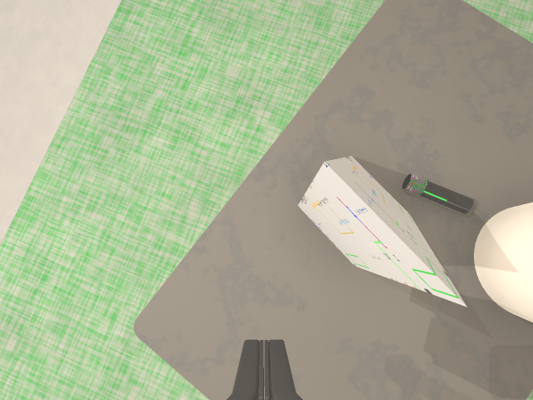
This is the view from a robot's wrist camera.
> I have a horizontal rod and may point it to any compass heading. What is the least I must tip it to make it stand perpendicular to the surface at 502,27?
86 deg
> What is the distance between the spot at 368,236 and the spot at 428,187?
128 mm
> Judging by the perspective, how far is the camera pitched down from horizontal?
82 deg
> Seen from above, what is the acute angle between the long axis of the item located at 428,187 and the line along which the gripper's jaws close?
24 deg
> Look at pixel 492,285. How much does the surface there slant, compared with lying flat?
85 deg
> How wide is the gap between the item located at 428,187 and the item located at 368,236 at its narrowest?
9 mm
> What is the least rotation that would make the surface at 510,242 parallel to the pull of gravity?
3 deg
